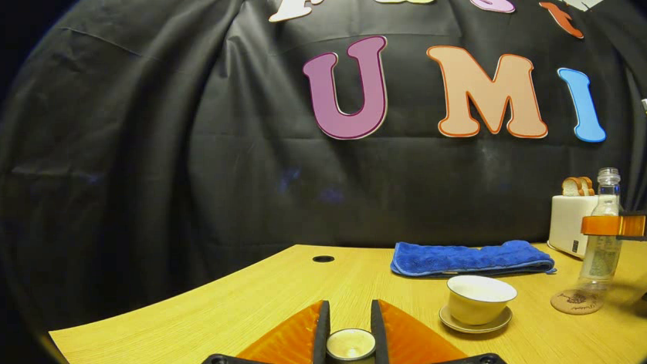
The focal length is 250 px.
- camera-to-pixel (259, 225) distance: 71.7cm
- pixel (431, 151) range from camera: 58.4cm
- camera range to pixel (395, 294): 33.3cm
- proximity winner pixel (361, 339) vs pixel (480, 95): pixel (361, 339)
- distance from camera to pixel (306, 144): 71.4cm
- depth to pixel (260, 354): 7.7cm
